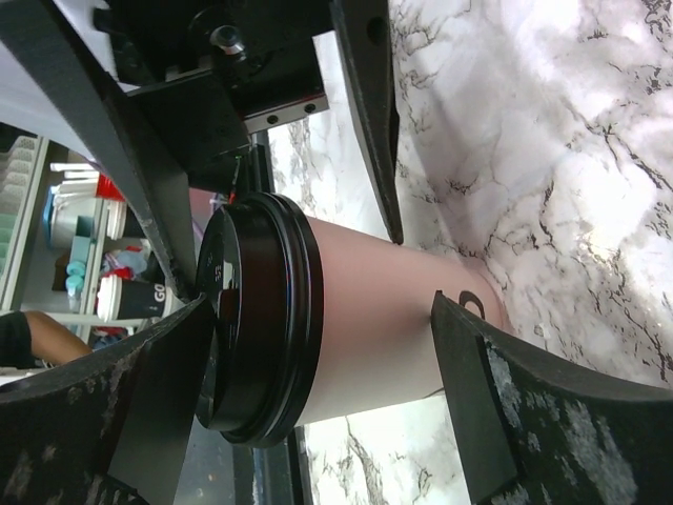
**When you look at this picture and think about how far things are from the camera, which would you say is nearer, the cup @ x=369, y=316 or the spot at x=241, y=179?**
The cup @ x=369, y=316

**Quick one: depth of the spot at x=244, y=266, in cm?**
12.3 cm

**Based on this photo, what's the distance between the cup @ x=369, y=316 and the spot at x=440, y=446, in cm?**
10.9 cm

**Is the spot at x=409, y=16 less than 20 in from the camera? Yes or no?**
Yes

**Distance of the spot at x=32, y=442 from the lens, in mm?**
61 mm

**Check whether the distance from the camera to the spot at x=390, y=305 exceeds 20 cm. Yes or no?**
No

